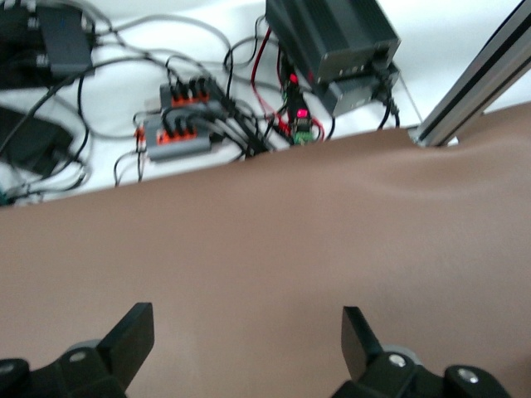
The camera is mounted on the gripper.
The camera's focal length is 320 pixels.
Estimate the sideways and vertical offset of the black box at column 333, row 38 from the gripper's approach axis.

The gripper should go 10.0cm right and 26.5cm up.

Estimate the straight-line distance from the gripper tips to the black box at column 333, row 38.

Around 41.8cm to the black box at column 333, row 38.

